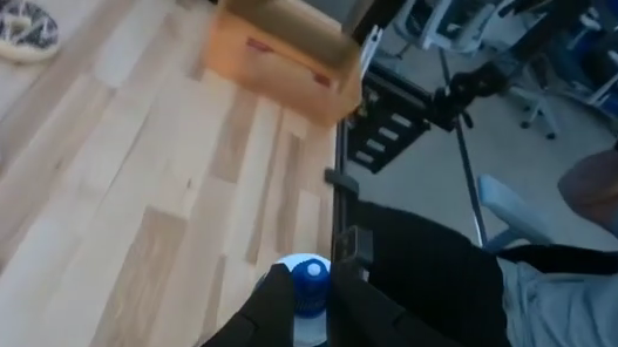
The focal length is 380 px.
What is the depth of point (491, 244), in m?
1.041
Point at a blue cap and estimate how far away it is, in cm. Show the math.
Position in the image: (310, 273)
Endpoints: (310, 259), (310, 317)
Span in pixels = 317 - 259 = 58 px
Physical span: about 1.7 cm
Depth = focal length * physical span / span in pixels = 380 * 1.7 / 58 = 11.1 cm
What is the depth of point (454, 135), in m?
2.866
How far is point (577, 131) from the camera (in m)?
4.228
